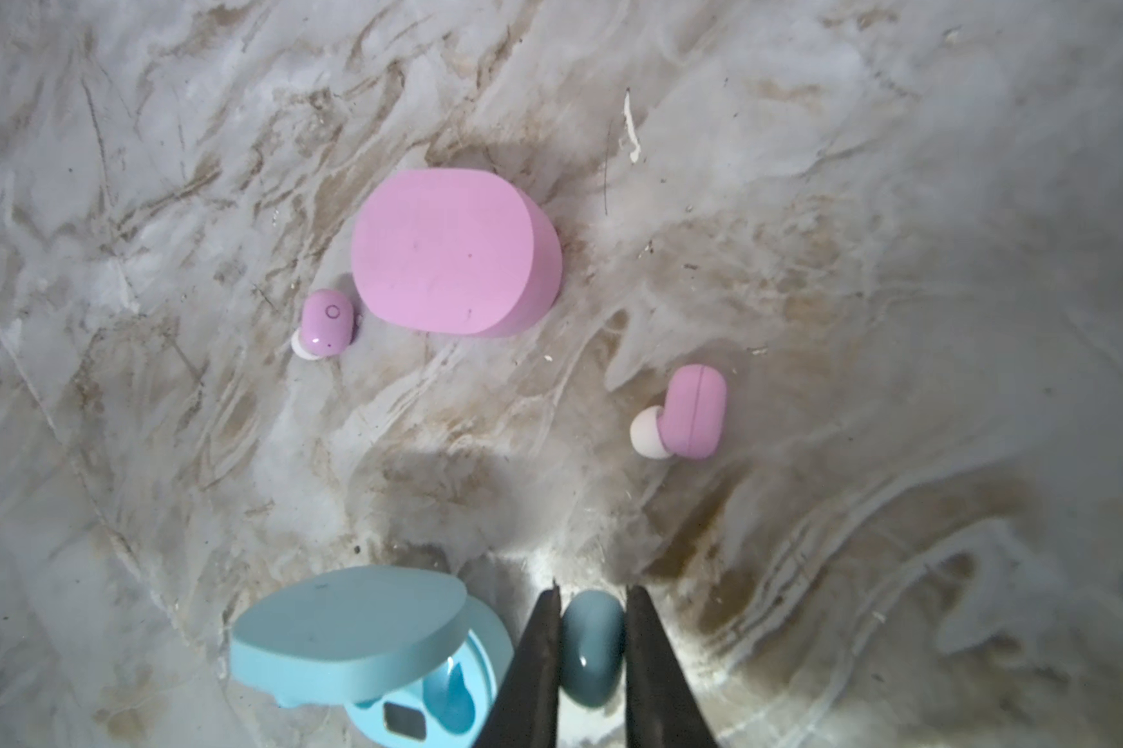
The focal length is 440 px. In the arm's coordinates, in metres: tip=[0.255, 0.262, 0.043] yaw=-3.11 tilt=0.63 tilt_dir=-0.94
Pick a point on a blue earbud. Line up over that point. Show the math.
Blue earbud: pixel (591, 650)
Spot straight below the gripper: (587, 611)
Gap right in the picture ≈ 0.005 m
Gap up in the picture ≈ -0.002 m
Picture right, in the arm's axes = (cos(yaw), sin(yaw)) = (cos(-3.11), sin(-3.11)) = (-1.000, -0.032)
Picture up, in the arm's axes = (-sin(yaw), cos(yaw)) = (0.032, -1.000)
Move = gap right × picture right + gap up × picture up = 0.005 × (-1.000, -0.032) + (-0.002) × (0.032, -1.000) = (-0.005, 0.002) m
New position = tip + move = (0.255, 0.262) + (-0.005, 0.002) = (0.250, 0.264) m
Distance to move = √((-0.005)² + 0.002²) = 0.005 m
Already lined up (within 0.02 m)? 0.005 < 0.02, so yes
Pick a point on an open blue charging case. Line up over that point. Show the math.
Open blue charging case: pixel (349, 627)
Spot straight below the gripper: (587, 611)
Gap right in the picture ≈ -0.053 m
Gap up in the picture ≈ -0.006 m
Picture right, in the arm's axes = (cos(yaw), sin(yaw)) = (cos(-3.11), sin(-3.11)) = (-1.000, -0.032)
Picture up, in the arm's axes = (-sin(yaw), cos(yaw)) = (0.032, -1.000)
Move = gap right × picture right + gap up × picture up = -0.053 × (-1.000, -0.032) + (-0.006) × (0.032, -1.000) = (0.053, 0.008) m
New position = tip + move = (0.255, 0.262) + (0.053, 0.008) = (0.308, 0.270) m
Distance to move = √(0.053² + 0.008²) = 0.054 m
Already lined up (within 0.02 m)? 0.054 ≥ 0.02, so no
